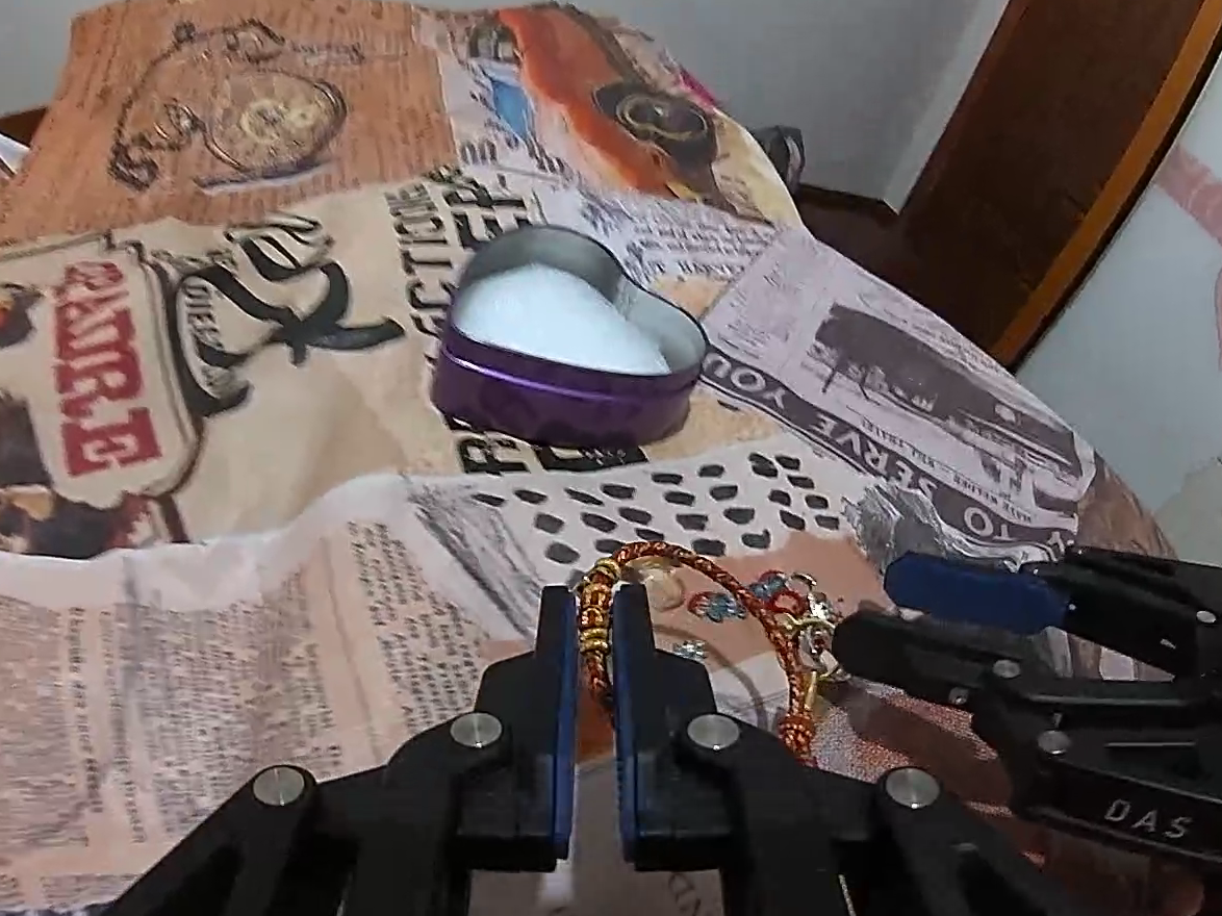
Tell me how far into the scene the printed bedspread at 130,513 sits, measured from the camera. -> Somewhere near 17 cm.
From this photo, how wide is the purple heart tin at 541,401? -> That'd be about 9 cm.
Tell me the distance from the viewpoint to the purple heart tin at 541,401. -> Around 21 cm.
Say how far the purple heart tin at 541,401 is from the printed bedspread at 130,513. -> I'd say 15 cm.
